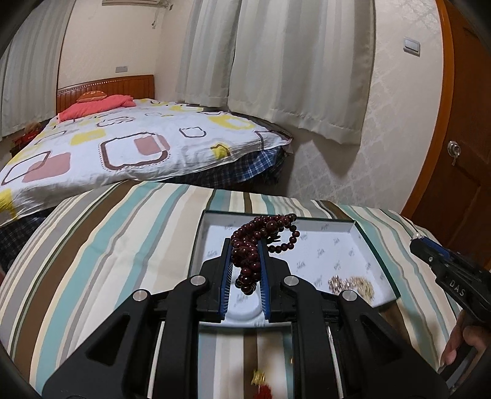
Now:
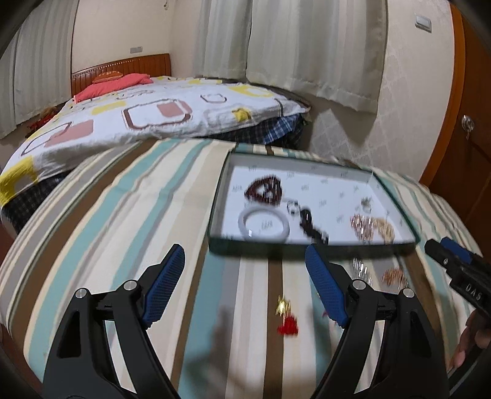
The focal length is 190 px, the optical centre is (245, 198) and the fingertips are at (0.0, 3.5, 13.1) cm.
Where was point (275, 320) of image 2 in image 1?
[250, 389]
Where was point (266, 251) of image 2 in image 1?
[242, 330]
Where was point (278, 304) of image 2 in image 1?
[253, 376]
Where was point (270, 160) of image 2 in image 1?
[247, 217]
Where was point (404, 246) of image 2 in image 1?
[384, 305]
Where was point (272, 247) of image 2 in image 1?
[246, 329]
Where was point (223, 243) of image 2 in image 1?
[199, 325]
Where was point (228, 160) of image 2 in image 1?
[203, 220]
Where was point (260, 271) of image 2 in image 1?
[236, 346]
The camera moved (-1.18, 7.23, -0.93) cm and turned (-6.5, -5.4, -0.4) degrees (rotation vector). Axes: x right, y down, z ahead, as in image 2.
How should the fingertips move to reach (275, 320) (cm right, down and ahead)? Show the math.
Match in image 1: (250, 389)
Lens distortion: too large to triangulate
Depth by eye ≈ 15.8 cm
Right of the camera ≈ 2.9 cm
Down from the camera ≈ 12.2 cm
From the fingertips = (right, down, depth) - fingertips = (2.9, 12.2, 15.8) - (0.0, 3.5, 13.1) = (2.9, 8.7, 2.7) cm
Between the fingers? no
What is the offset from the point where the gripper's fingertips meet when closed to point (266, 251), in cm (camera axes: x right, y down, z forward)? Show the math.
Match in image 1: (242, 330)
Lens distortion: too large to triangulate
Depth by eye ≈ 20.7 cm
Right of the camera ≈ 2.4 cm
Down from the camera ≈ 6.1 cm
From the fingertips = (right, down, depth) - fingertips = (2.4, 6.1, 20.7) - (0.0, 3.5, 13.1) = (2.4, 2.6, 7.6) cm
Between the fingers? no
